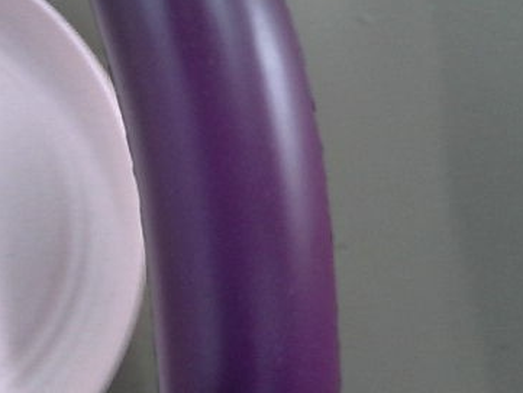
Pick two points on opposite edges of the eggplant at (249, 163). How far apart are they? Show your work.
Physical size: about 2.7 cm
Opposite edges: (137, 184), (320, 150)
Size in the image = sqrt((320 - 137)^2 + (184 - 150)^2) = 186 px
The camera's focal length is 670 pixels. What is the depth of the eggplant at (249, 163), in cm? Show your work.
Depth = focal length * physical size / size in the image = 670 * 2.7 / 186 = 9.7 cm
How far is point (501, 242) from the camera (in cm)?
27.3
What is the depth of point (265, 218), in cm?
9.2
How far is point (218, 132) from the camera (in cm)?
9.2
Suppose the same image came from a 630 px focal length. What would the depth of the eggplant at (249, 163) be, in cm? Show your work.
Depth = focal length * physical size / size in the image = 630 * 2.7 / 186 = 9.1 cm
